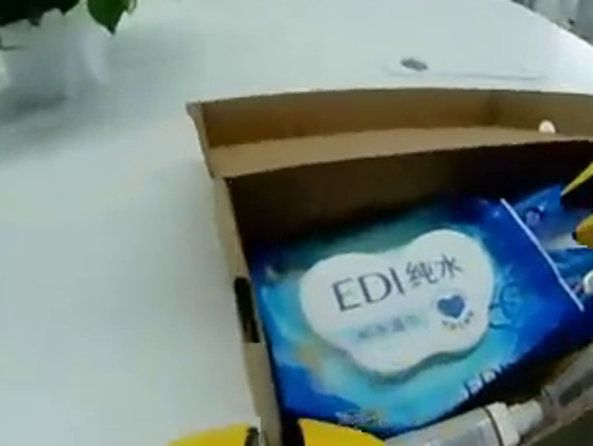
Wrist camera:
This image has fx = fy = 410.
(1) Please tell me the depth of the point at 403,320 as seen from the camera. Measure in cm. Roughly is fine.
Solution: About 20 centimeters.
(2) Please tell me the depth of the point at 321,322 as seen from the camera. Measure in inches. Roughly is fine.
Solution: About 8 inches.
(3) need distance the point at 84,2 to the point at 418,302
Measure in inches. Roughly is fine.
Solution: About 18 inches.
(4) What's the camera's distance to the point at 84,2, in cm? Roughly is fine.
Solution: About 38 centimeters.
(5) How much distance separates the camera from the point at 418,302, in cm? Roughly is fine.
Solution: About 21 centimeters.
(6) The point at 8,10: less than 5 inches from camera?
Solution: No.
